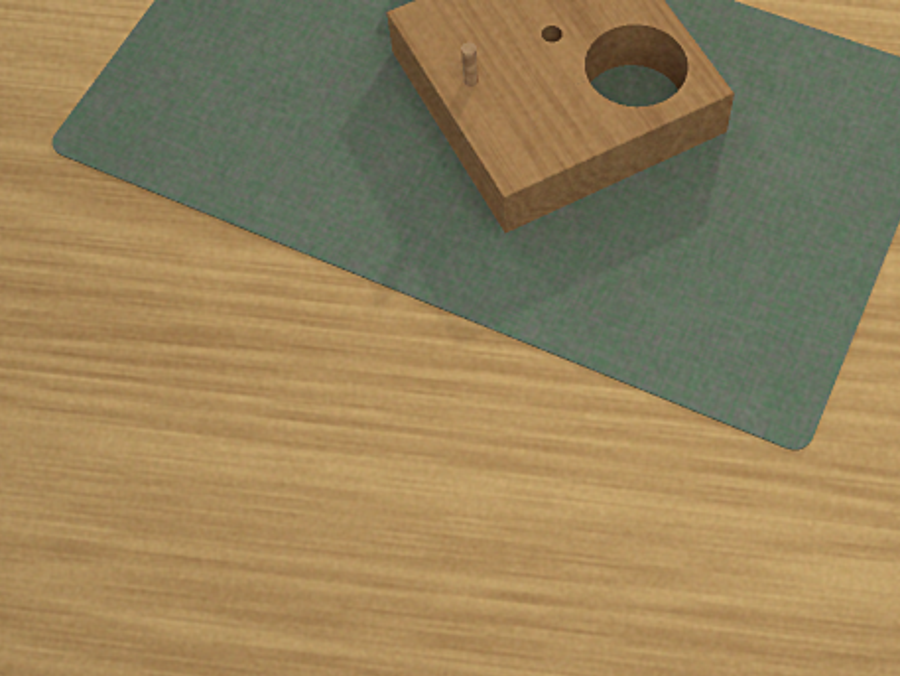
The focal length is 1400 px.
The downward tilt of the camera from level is 62°.
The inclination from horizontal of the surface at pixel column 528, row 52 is 0°.
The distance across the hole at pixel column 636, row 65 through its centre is 0.05 m.
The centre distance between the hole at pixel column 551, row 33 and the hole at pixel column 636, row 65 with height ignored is 0.05 m.
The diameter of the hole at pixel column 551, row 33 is 0.01 m.
